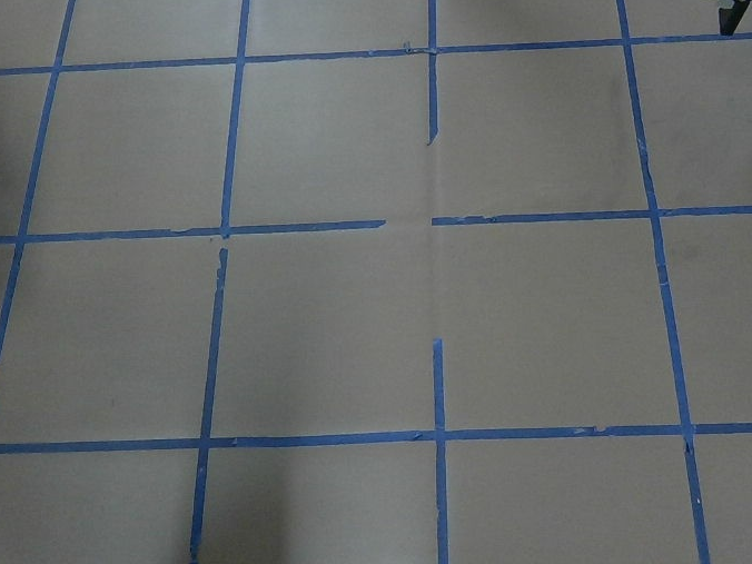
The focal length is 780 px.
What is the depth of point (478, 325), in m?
0.833
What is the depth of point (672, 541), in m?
0.735
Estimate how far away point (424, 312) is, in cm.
84.2
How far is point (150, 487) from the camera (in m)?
0.777
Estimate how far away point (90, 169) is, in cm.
94.1
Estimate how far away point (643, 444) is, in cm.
77.0
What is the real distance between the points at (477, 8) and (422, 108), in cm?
16.6
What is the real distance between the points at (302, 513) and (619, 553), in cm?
30.6
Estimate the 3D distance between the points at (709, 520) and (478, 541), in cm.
22.0
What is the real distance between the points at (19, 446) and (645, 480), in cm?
63.6
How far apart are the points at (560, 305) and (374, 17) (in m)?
0.449
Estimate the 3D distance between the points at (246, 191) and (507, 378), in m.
0.372
